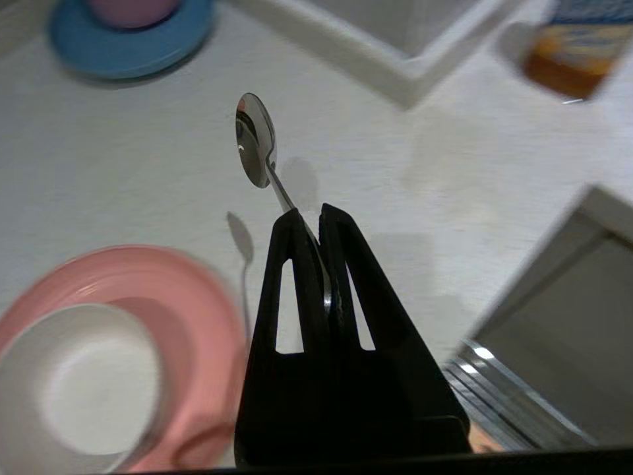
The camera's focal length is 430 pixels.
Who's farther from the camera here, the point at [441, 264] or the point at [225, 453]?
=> The point at [441, 264].
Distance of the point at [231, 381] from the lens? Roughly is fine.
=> Around 29 centimetres.
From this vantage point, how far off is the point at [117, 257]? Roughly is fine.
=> Around 33 centimetres.
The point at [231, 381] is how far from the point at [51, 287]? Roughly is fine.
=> Around 17 centimetres.
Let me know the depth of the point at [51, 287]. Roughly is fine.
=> Around 33 centimetres.
